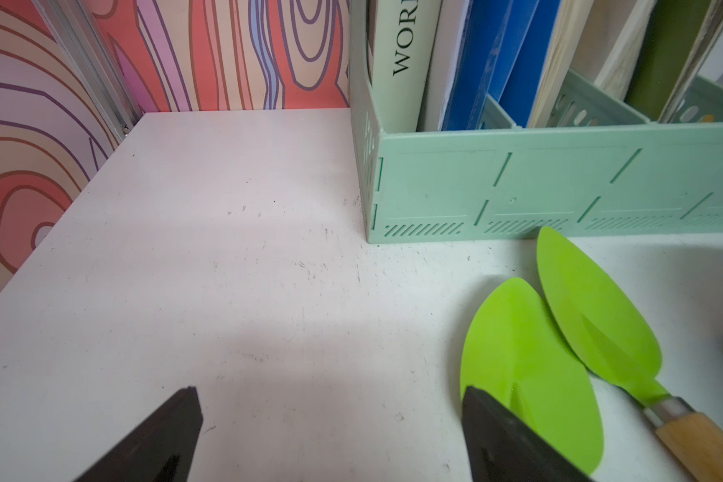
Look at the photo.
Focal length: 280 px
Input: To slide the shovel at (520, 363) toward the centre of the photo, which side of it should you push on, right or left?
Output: Right
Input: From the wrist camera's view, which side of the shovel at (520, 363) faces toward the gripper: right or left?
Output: Left
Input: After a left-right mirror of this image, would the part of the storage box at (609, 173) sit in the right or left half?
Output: Left
